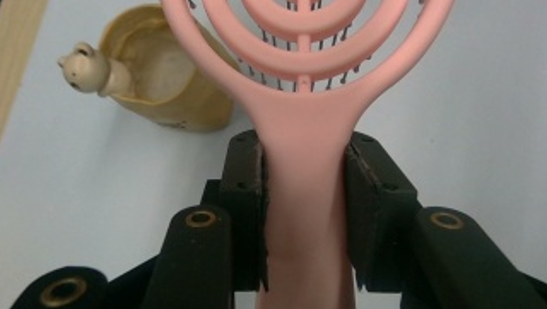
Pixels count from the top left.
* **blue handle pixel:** Not in frame
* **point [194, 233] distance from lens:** 6 cm
